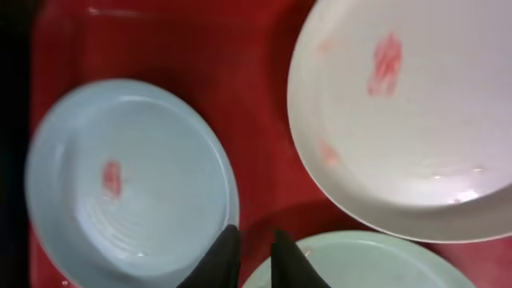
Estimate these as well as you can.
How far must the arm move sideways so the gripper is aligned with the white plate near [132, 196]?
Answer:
Left by 106 mm
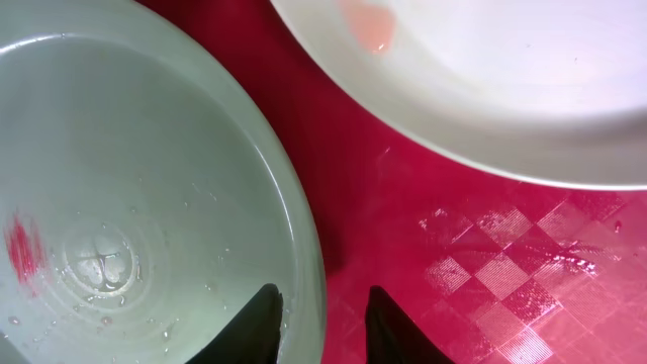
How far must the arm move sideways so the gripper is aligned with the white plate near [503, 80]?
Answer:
Right by 52 mm
